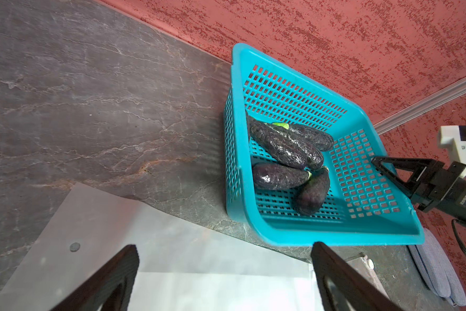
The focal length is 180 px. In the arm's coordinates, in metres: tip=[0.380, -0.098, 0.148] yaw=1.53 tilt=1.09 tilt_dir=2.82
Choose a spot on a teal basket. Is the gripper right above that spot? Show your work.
Teal basket: at (366, 214)
Spot straight below the gripper: (166, 260)
Error right in the image ≈ 0.362 m
Error up in the image ≈ 0.076 m
Image right, in the arm's axes = (cos(yaw), sin(yaw)) = (cos(1.53), sin(1.53)) = (0.041, 0.999)
Image up, in the arm's axes = (-sin(yaw), cos(yaw)) = (-0.999, 0.041)
Move = error right * image right + error up * image up = 0.362 * (0.041, 0.999) + 0.076 * (-0.999, 0.041) = (-0.061, 0.365) m
Goal = tip + move = (0.380, -0.098) + (-0.061, 0.365) = (0.319, 0.267) m
Distance to move = sqrt((-0.061)^2 + 0.365^2) = 0.370 m
Lined up (within 0.02 m)? 0.370 >= 0.02, so no
